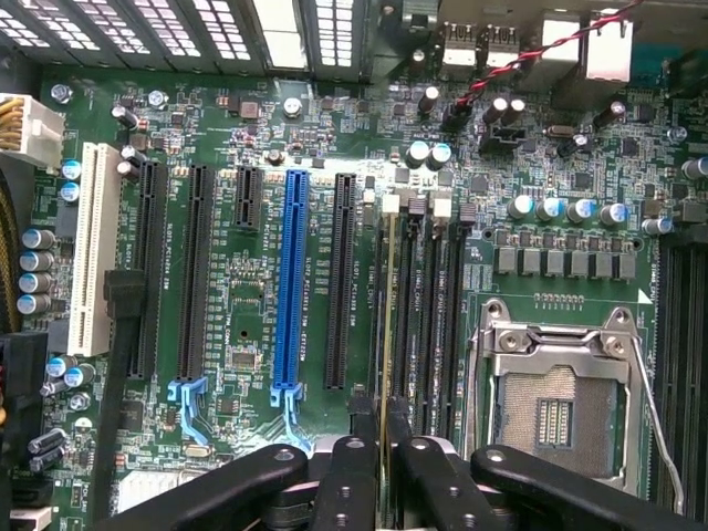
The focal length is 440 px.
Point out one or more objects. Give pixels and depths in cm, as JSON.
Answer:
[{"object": "ram", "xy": [384, 321], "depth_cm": 18.4}, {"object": "motherboard", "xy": [256, 123], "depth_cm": 19.1}, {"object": "CPU socket", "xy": [553, 410], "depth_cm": 18.7}]

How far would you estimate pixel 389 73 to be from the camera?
0.631 feet

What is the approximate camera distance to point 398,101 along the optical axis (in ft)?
0.63

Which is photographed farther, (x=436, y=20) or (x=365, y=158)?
(x=365, y=158)

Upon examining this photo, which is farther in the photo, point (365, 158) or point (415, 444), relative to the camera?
point (365, 158)

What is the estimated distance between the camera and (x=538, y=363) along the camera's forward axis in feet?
0.60

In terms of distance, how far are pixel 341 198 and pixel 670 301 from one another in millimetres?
150

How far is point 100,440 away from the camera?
17.6 centimetres

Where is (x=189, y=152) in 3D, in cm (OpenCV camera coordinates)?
(-7.1, -5.2, 19.0)

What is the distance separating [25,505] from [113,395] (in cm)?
6.6

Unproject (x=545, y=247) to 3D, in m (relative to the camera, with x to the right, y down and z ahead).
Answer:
(0.085, -0.010, 0.190)

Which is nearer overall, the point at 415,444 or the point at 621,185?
the point at 415,444

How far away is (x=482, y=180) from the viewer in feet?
0.62

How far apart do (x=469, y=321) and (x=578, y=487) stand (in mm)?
105

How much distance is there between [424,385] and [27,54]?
0.22 metres

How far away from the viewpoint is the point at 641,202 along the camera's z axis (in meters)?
0.19

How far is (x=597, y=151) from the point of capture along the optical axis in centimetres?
19.3

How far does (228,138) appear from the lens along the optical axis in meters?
0.19
